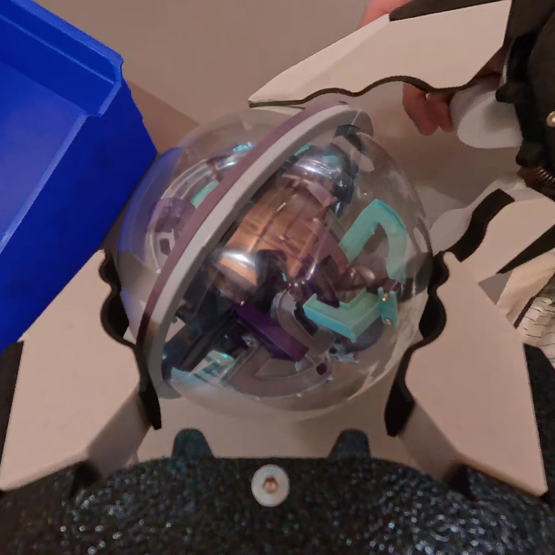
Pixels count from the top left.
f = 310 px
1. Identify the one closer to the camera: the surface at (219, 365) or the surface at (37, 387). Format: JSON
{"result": "surface at (37, 387)"}
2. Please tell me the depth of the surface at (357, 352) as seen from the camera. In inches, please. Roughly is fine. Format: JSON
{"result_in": 5}
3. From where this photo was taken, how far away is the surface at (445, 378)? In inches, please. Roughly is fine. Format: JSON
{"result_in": 3}
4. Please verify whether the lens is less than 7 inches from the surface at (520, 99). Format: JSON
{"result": true}
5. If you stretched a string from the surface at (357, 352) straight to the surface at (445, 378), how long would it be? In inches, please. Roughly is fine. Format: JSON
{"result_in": 2}
